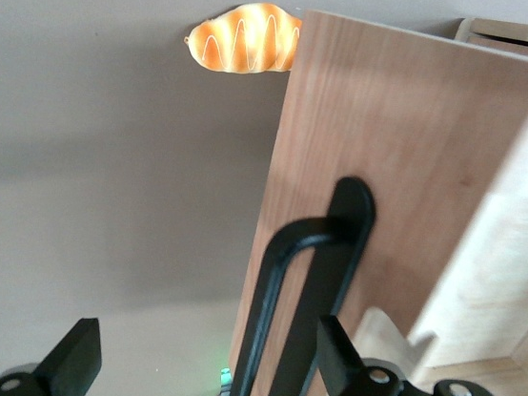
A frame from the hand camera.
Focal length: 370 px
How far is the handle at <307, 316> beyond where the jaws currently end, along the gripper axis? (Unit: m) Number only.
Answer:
0.030
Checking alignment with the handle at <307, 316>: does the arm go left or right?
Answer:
right
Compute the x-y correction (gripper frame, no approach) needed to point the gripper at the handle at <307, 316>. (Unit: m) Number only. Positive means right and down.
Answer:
(0.052, 0.022)
